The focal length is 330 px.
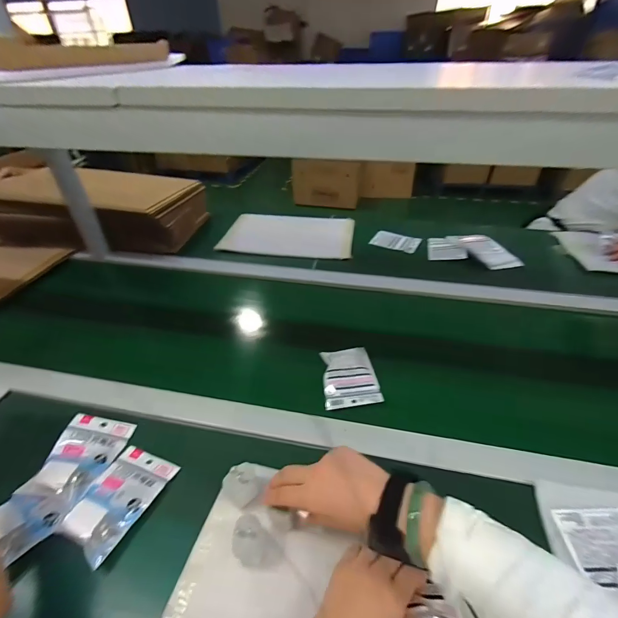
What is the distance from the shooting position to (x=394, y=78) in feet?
3.864

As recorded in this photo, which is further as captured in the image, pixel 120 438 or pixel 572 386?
pixel 572 386

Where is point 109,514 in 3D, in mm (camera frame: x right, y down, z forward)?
(-256, 264, 421)

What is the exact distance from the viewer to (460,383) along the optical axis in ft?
3.864

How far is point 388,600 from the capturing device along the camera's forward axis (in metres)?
0.319

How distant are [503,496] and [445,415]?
770mm

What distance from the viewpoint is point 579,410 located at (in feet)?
3.087

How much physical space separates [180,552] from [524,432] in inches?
41.45

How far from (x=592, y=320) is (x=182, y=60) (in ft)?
3.872

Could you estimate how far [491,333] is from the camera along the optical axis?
111.7 cm

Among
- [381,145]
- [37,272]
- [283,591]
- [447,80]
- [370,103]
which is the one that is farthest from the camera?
[381,145]

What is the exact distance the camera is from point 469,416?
3.760ft

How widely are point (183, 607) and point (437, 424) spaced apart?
41.28 inches

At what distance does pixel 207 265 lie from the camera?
1040mm

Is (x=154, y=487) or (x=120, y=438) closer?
(x=154, y=487)

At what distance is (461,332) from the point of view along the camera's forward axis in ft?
3.836

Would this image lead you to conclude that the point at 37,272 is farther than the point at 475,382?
No

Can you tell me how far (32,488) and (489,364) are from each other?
47.60 inches

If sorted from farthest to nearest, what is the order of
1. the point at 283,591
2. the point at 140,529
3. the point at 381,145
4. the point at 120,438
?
the point at 381,145 > the point at 120,438 > the point at 140,529 > the point at 283,591

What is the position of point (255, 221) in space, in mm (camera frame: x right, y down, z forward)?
(-181, -297, 1111)

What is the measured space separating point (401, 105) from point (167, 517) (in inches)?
55.89

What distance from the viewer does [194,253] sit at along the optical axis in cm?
102.1

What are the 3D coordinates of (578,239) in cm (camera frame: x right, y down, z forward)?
(78.8, -20.3, 95.5)
